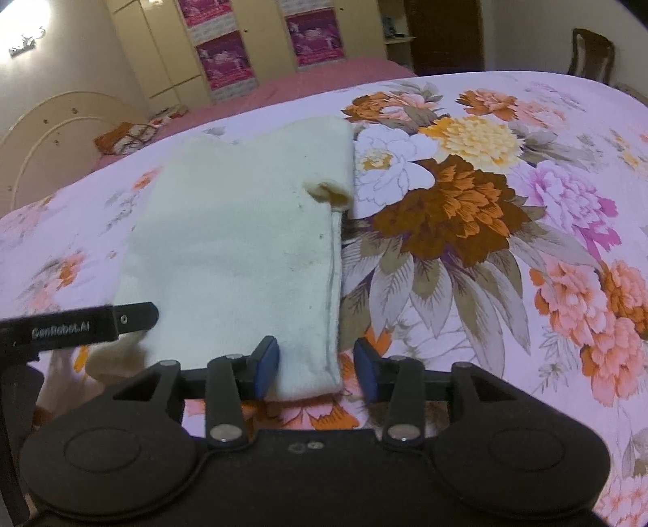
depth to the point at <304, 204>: 7.9 inches
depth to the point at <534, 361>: 4.9 inches
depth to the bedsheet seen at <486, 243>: 7.0 inches
